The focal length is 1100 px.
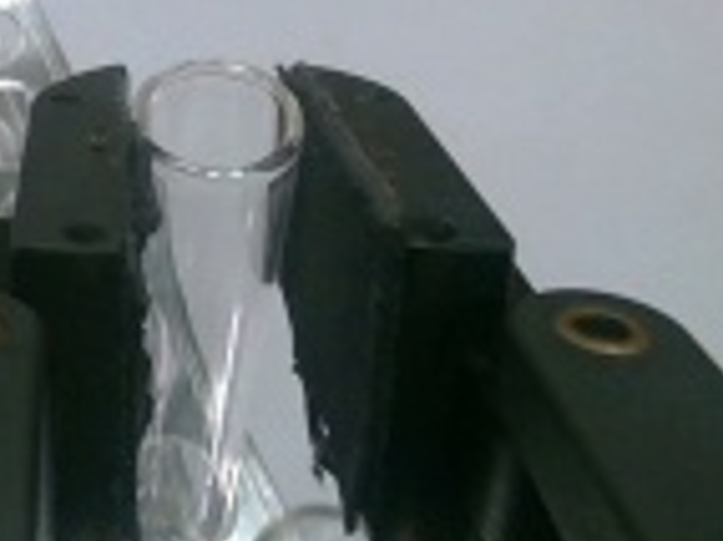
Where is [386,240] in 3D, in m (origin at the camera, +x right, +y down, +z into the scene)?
(0.001, -0.002, 0.084)

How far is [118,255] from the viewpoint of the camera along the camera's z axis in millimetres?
79

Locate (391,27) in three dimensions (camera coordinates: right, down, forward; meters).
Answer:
(0.008, -0.071, 0.326)

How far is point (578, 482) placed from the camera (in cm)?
6.9

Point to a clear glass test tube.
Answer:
[204,224]

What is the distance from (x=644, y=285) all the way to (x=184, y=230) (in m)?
0.210

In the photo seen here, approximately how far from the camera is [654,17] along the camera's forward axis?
1.164ft

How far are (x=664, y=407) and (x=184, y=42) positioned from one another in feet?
0.817

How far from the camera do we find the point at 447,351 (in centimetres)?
8.6

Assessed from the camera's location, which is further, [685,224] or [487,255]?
[685,224]

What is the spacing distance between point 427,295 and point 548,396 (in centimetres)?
1.3

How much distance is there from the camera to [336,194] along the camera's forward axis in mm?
94

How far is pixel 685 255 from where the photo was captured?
0.302 m

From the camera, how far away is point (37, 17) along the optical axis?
0.643 feet

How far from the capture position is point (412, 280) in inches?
3.27
